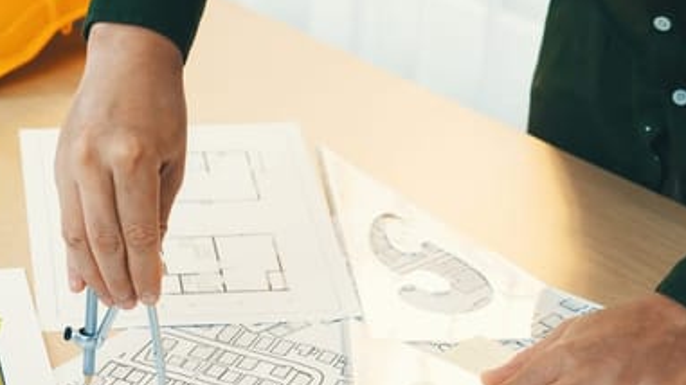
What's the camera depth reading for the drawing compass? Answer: Close to 1.87 m.
